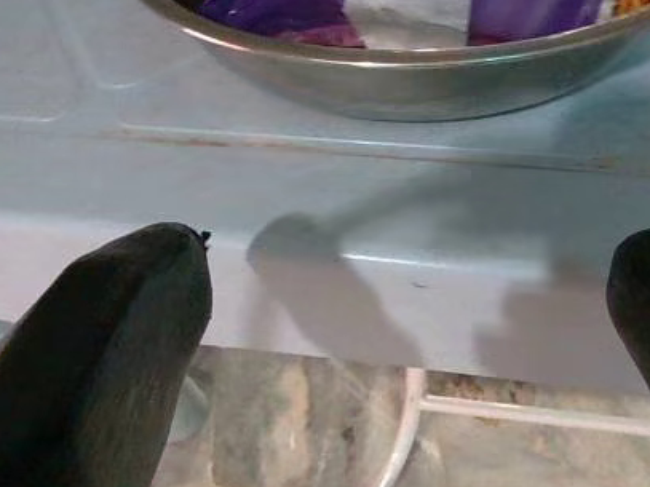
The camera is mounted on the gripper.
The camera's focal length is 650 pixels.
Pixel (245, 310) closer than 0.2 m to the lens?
yes

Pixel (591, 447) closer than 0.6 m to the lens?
no

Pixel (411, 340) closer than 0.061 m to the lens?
no

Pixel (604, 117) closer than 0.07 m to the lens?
no

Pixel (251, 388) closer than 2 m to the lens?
yes

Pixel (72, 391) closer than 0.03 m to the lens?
no

